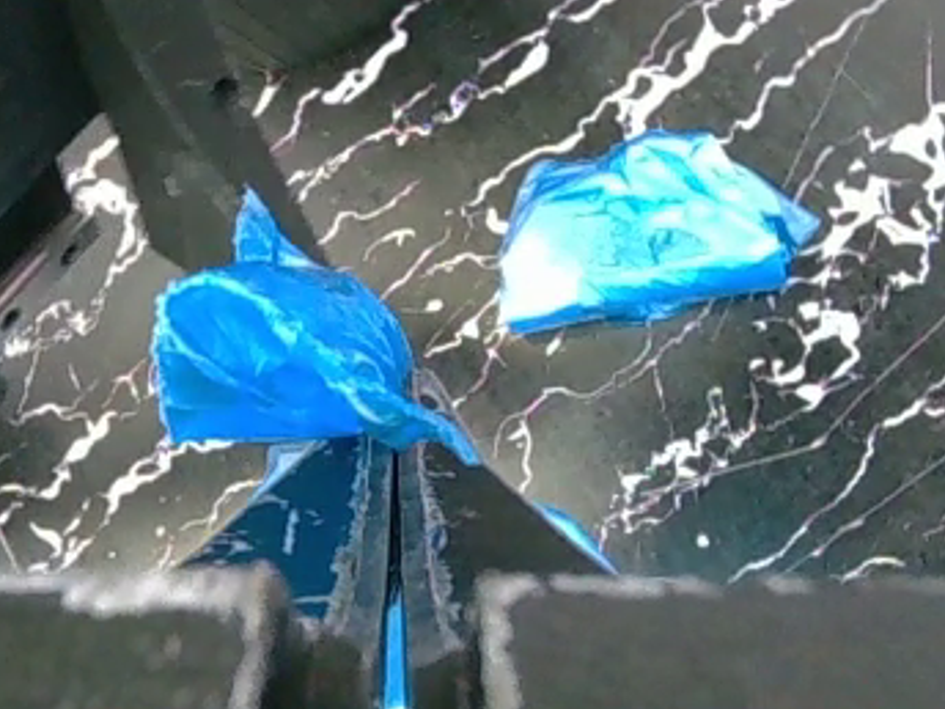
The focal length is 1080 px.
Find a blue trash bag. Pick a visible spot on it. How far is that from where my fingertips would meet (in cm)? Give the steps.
Where the fingertips would meet: pixel (399, 396), depth ≈ 14.9 cm
Blue trash bag: pixel (655, 229), depth ≈ 43.6 cm
Ahead = object depth - fingertip depth = 43.6 - 14.9 = 28.7 cm
Right of the fingertips ≈ 10.0 cm
Down from the fingertips ≈ -3.0 cm
Straight-line distance = √(ahead² + right² + down²) = √(28.7² + 10.0² + (-3.0)²) = 30.5 cm
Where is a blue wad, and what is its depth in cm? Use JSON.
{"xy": [276, 347], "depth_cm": 11.7}
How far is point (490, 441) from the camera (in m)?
0.479
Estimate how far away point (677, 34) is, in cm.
48.8
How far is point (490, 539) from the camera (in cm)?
8.7
